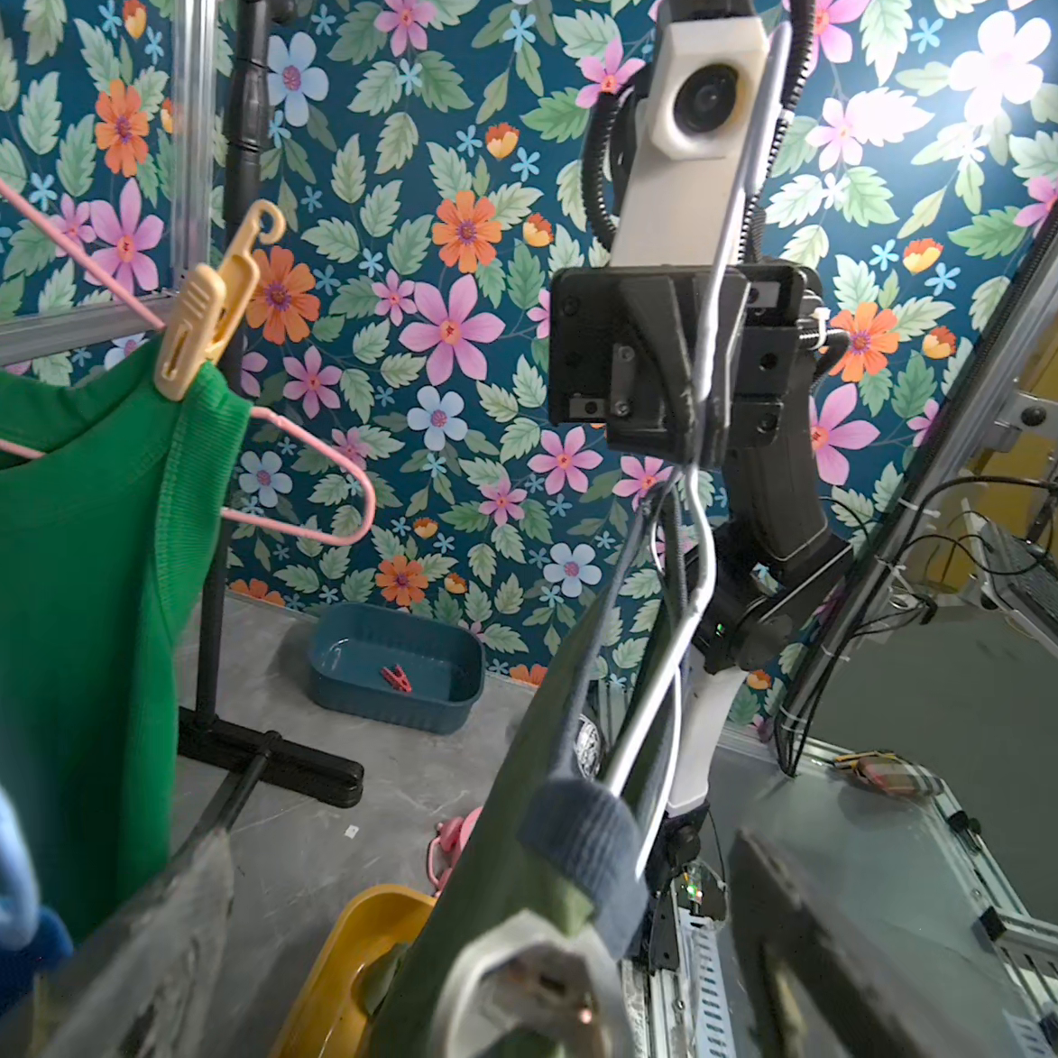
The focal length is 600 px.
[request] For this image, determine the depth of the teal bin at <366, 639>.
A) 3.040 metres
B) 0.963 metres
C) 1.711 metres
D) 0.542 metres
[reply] B
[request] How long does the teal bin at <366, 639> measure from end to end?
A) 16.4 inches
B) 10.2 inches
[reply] B
